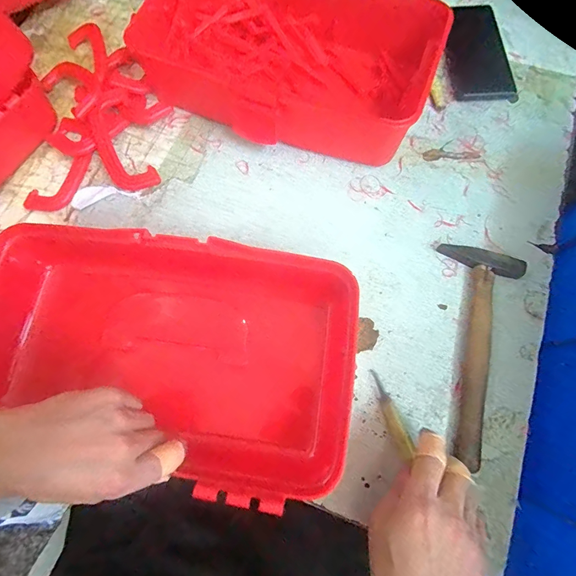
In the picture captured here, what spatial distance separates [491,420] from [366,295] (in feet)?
0.569

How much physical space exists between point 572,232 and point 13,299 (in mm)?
640

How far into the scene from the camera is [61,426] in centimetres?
24.7

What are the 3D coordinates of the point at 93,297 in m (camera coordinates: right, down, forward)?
(-0.240, 0.012, 0.434)

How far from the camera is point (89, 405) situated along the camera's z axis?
0.851ft

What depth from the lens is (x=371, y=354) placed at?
0.376 m

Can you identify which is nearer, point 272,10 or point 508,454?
point 508,454

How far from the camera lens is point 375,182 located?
434 mm

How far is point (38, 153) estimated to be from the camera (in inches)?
17.97

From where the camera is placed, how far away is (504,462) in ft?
1.125

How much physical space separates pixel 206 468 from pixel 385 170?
379 millimetres

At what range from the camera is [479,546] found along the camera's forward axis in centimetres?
26.6

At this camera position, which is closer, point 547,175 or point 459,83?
point 547,175

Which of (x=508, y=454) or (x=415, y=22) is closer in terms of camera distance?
(x=508, y=454)

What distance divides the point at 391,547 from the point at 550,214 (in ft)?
1.293

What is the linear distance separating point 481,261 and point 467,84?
265mm

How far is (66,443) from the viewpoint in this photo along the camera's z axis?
0.796ft

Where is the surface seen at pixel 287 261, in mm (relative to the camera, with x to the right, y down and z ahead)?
(-1, -26, 341)

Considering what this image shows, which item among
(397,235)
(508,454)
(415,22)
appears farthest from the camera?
(415,22)

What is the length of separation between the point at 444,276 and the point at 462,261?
1.06 inches

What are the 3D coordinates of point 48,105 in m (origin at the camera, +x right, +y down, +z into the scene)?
(-0.288, -0.219, 0.417)

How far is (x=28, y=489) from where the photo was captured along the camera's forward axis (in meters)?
0.236

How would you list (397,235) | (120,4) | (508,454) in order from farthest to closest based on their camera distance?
(120,4) > (397,235) > (508,454)
